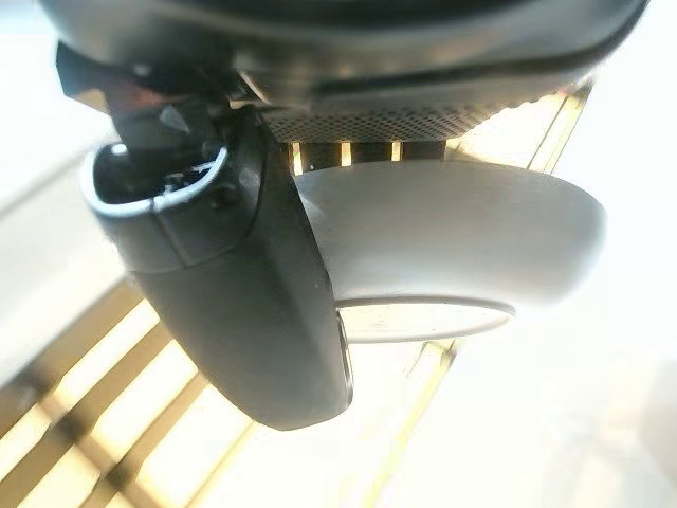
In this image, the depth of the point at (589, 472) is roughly 9 in.
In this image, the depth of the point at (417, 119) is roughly 3 in.
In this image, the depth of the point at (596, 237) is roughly 4 in.
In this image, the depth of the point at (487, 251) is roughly 4 in.
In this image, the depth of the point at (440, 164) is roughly 4 in.
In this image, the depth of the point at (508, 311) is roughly 5 in.
